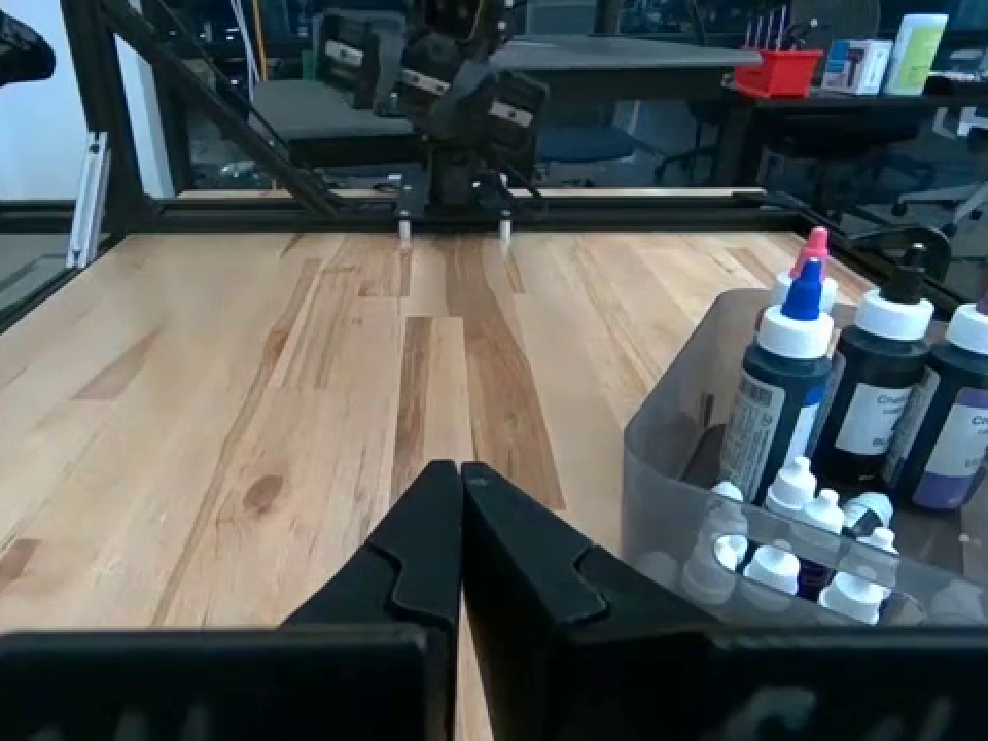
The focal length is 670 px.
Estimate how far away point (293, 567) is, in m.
0.302
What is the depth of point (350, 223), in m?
0.742
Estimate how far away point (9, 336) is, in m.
0.520
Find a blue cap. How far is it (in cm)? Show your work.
Pixel: (807, 287)
Opposite edges: (799, 320), (807, 263)
Apparent size = √((807 − 799)² + (320 − 263)²) = 58 px
True size ≈ 2.4 cm
Distance from the camera = focal length × true size / apparent size = 670 × 2.4 / 58 = 27.7 cm
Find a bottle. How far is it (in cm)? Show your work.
Pixel: (785, 363)
Opposite edges: (750, 490), (816, 261)
Apparent size = √((816 − 750)² + (490 − 261)²) = 238 px
True size ≈ 10.3 cm
Distance from the camera = focal length × true size / apparent size = 670 × 10.3 / 238 = 29.0 cm
